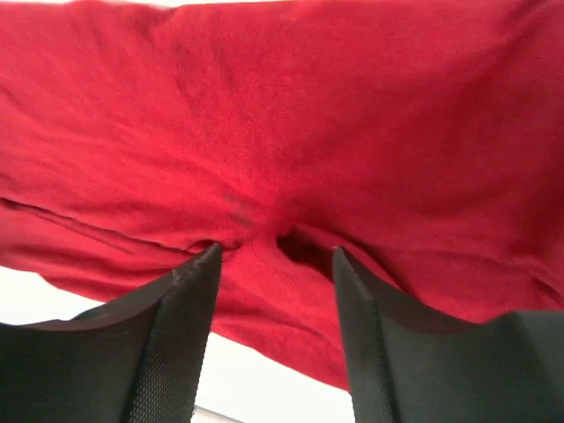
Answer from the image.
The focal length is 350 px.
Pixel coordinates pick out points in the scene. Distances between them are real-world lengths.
distance the spot at pixel column 227, row 143 and the spot at pixel column 137, row 390
No need to be exact. Tell me briefly.
Best guess: 14 cm.
Could you tell me how far apart the spot at pixel column 160, row 271 and the spot at pixel column 96, row 70 really are? No need to be exact. Tell me briefly.
About 14 cm.
How far does the spot at pixel column 96, row 70 lie from the point of view of this shot? No need to be exact. Answer in a sentence.
The camera is 19 cm from the spot at pixel column 96, row 70.
the depth at the spot at pixel column 179, row 77? No need to be exact. Answer in a sentence.
I'd estimate 18 cm.
Which one is closer to the lens, the spot at pixel column 160, row 271 or the spot at pixel column 227, row 143, in this image? Answer in a sentence.
The spot at pixel column 227, row 143 is closer.
depth check: the spot at pixel column 88, row 295 beyond the spot at pixel column 225, row 314? Yes or no?
Yes
